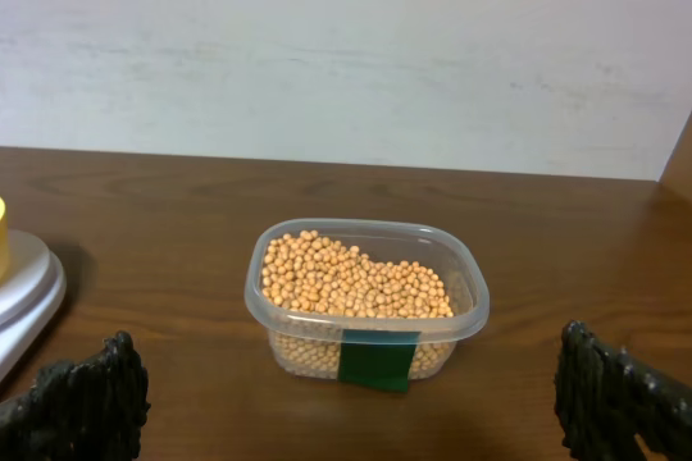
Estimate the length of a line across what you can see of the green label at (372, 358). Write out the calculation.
True span ≈ 4.5 cm
Opposite edges: (341, 355), (410, 362)
Apparent span = √((410 − 341)² + (362 − 355)²) = 69 px
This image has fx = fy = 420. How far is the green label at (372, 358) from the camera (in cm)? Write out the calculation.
Distance = focal length × true span / apparent span = 420 × 4.5 / 69 = 27.4 cm
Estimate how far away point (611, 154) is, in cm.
63.3
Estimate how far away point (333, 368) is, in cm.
27.8
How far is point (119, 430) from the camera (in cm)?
8.7
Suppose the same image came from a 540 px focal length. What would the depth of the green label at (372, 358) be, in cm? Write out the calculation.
Distance = focal length × true span / apparent span = 540 × 4.5 / 69 = 35.2 cm
